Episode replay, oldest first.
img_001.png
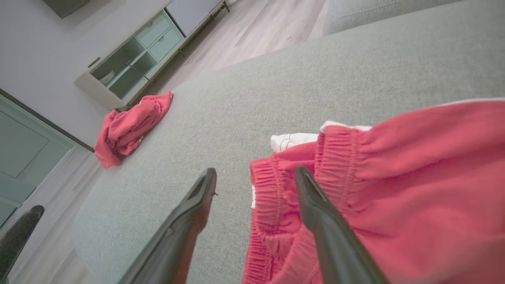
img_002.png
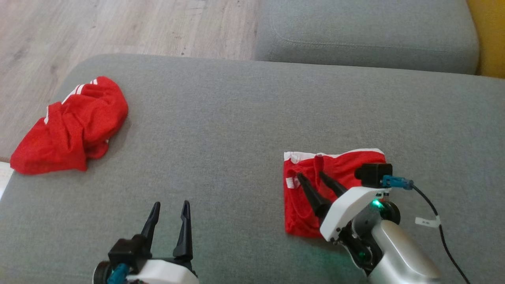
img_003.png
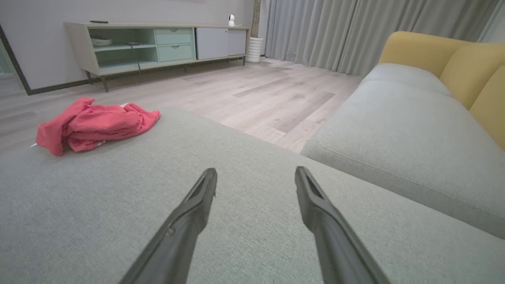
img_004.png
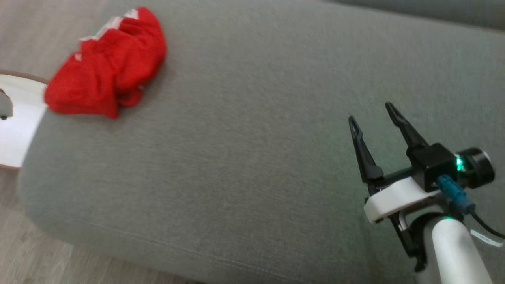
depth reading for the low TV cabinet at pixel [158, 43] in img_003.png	1.820 m.
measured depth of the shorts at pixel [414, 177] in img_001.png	0.087 m.
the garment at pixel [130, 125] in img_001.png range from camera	0.381 m.
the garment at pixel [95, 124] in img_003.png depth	0.342 m.
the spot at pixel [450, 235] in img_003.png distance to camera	0.262 m.
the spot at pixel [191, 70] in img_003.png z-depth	2.477 m.
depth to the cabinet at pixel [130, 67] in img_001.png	1.789 m.
